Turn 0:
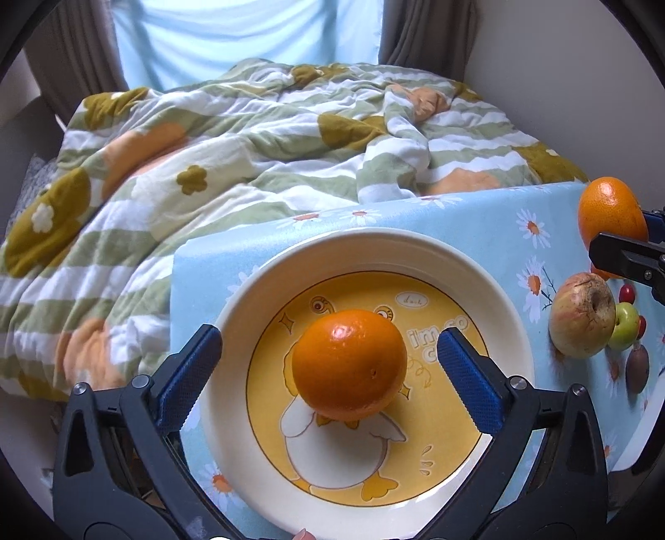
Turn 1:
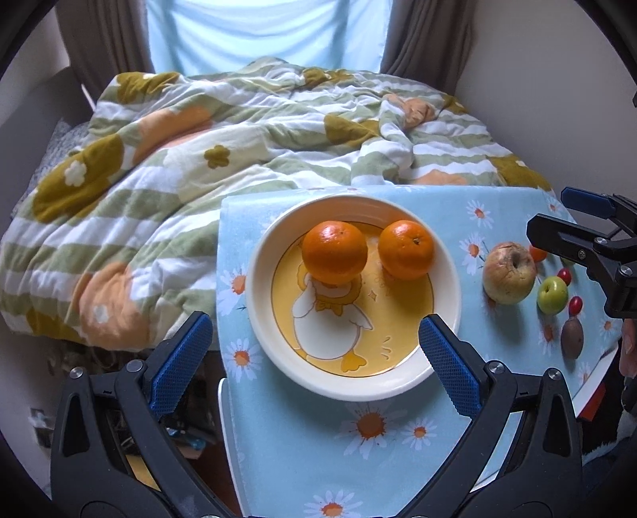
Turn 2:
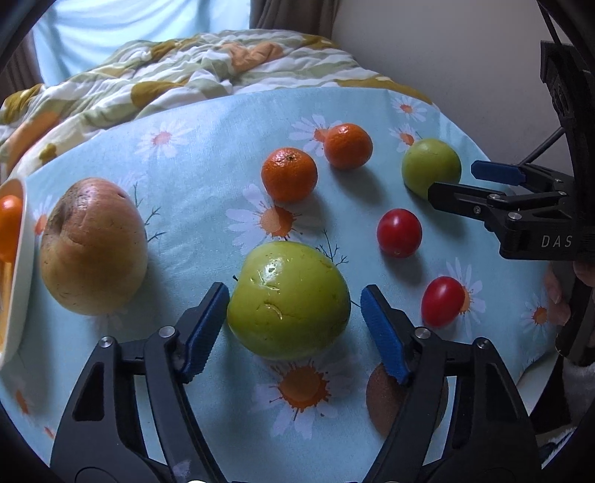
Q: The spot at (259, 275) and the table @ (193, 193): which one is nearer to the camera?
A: the spot at (259, 275)
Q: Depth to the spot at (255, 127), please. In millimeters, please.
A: 188 mm
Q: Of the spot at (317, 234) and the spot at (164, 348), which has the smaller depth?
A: the spot at (164, 348)
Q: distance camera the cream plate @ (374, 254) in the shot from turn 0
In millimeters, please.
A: 171 mm
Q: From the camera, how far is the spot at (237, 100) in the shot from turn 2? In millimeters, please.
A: 206 mm
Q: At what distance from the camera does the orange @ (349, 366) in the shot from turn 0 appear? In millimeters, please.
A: 101 mm
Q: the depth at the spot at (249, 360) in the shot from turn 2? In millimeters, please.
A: 108 mm
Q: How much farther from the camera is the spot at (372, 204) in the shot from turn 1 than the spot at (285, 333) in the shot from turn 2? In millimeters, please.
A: 184 mm
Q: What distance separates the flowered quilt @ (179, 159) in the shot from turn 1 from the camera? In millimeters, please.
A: 514 mm
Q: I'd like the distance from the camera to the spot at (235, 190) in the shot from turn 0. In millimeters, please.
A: 479 mm
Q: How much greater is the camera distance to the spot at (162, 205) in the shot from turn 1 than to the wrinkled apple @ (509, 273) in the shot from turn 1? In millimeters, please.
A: 286 mm
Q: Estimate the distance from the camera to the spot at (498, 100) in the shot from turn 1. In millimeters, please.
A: 801 mm
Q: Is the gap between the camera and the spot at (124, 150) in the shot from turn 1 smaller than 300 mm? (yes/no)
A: no
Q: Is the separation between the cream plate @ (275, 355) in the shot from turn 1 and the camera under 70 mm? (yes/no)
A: no
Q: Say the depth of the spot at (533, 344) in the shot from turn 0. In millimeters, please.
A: 156 mm
